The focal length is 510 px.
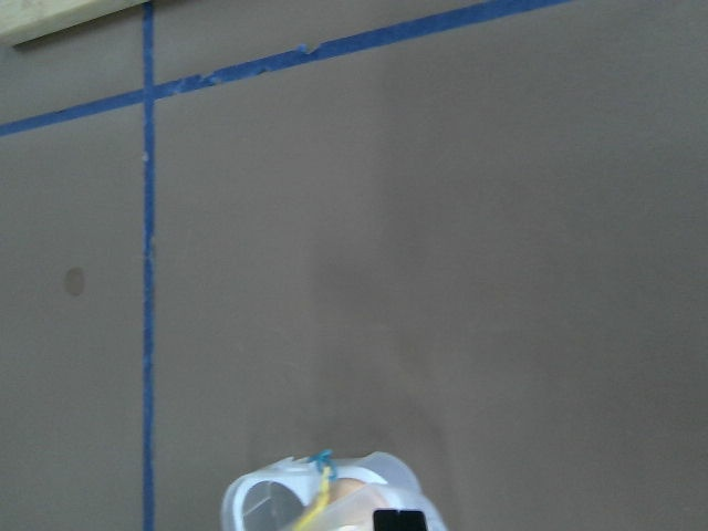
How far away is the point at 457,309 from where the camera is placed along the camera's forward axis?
0.860 ft

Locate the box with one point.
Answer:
(260, 500)

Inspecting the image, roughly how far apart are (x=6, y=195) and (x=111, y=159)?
127mm

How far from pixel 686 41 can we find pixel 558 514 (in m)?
0.222

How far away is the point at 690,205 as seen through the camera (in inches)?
8.68

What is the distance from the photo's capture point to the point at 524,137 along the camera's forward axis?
251 mm

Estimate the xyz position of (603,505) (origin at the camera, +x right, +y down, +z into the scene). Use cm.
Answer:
(11.3, 11.0, 23.2)

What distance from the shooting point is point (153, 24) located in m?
0.358

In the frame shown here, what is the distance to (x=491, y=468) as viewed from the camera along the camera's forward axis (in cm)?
25.3

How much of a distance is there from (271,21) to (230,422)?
25.0 cm

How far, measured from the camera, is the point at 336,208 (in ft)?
0.962

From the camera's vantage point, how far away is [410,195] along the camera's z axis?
0.275 metres

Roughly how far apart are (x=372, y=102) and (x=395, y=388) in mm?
158

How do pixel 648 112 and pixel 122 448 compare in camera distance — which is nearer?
pixel 648 112

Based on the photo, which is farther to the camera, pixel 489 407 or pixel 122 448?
pixel 122 448

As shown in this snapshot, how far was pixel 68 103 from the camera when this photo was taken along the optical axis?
15.53 inches

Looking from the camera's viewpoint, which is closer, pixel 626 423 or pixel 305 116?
pixel 626 423

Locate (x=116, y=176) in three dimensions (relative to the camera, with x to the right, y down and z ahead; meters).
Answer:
(-0.172, -0.063, 0.369)
